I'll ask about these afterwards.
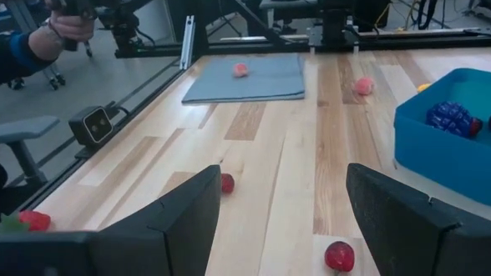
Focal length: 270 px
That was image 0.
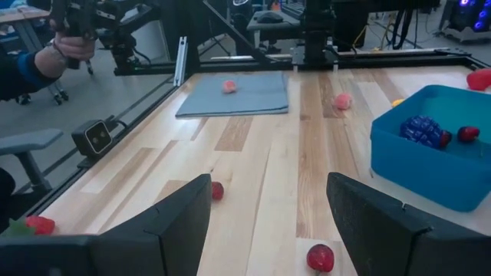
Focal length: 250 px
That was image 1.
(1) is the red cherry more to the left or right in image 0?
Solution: right
